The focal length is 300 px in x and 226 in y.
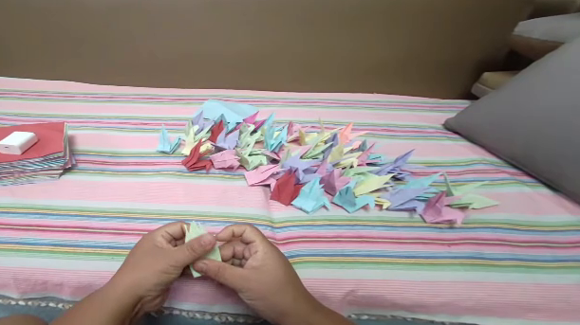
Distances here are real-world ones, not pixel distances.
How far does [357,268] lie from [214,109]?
0.462 m

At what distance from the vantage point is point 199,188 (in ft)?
1.561

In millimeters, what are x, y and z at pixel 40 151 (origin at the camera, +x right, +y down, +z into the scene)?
(-372, -14, 375)

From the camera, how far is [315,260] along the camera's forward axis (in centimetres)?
42.6

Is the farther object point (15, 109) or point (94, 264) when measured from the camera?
point (15, 109)

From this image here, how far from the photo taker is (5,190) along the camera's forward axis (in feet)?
1.192

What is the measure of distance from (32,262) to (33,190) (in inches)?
5.75

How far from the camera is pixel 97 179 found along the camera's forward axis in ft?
1.413

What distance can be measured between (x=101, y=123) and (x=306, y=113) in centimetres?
49.2

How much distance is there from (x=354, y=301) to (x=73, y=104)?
680 millimetres

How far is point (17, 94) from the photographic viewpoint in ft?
1.791

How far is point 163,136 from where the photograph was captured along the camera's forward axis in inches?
20.17

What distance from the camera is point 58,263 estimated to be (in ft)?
1.036

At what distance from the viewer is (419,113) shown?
901 mm

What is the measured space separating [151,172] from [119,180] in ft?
0.181

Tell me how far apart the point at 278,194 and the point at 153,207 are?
19.2 cm

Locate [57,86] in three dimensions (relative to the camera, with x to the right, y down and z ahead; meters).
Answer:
(-0.586, -0.257, 0.622)

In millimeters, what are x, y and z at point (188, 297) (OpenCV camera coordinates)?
(-121, 213, 374)

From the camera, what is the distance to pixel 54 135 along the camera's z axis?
416 mm
